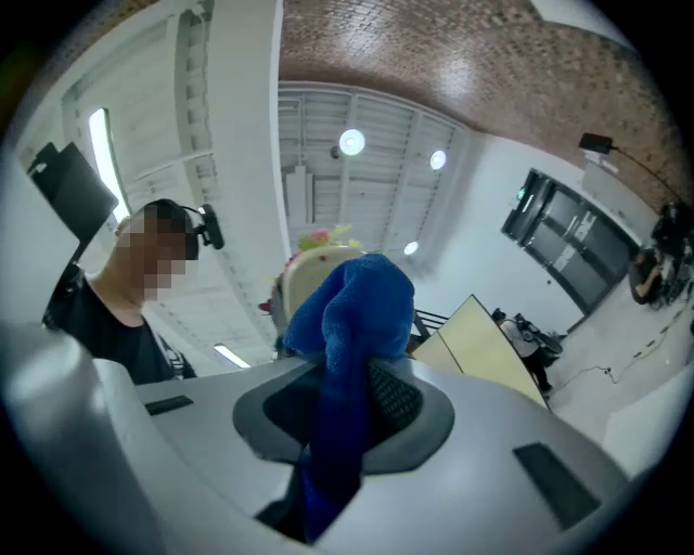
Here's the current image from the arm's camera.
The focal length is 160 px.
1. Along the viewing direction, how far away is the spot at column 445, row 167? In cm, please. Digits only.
466
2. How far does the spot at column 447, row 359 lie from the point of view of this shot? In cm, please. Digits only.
218
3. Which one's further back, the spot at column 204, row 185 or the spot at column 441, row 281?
spot at column 441, row 281
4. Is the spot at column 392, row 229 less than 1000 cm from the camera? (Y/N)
Y.
